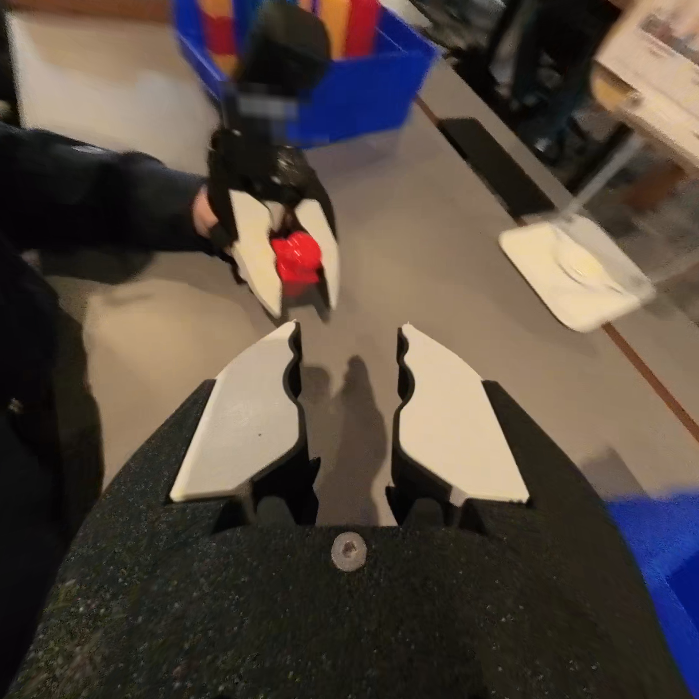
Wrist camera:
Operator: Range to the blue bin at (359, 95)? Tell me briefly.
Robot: 39.7cm.
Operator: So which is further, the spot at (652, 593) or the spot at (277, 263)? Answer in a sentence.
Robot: The spot at (652, 593) is farther.
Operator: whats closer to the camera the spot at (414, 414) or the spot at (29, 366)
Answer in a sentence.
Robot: The spot at (414, 414) sits closer.
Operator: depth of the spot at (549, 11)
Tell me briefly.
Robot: Roughly 157.2cm.
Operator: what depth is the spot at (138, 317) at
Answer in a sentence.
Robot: It's about 26.6cm away.
